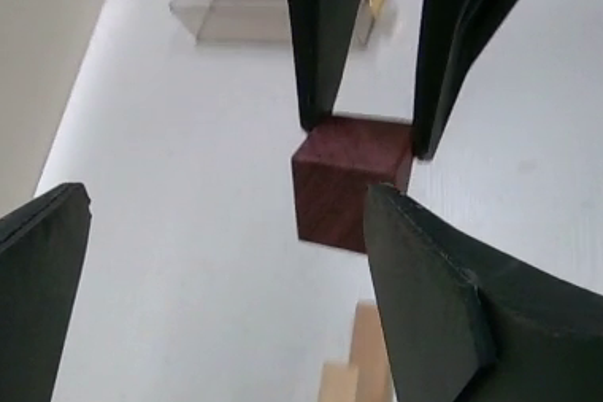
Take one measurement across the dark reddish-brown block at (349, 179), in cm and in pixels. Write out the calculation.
Real size ≈ 3.8 cm
Endpoints: (341, 246), (357, 118)
Size in the image = √((357 − 341)² + (246 − 118)²) = 129 px
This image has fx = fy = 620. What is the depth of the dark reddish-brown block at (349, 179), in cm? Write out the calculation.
Distance from the camera = focal length × real size ÷ size in the image = 620 × 3.8 ÷ 129 = 18.3 cm
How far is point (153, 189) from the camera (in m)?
0.66
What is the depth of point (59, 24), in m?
0.80
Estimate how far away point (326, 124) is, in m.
0.19
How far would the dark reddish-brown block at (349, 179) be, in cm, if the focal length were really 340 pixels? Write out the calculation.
Distance from the camera = focal length × real size ÷ size in the image = 340 × 3.8 ÷ 129 = 10.0 cm
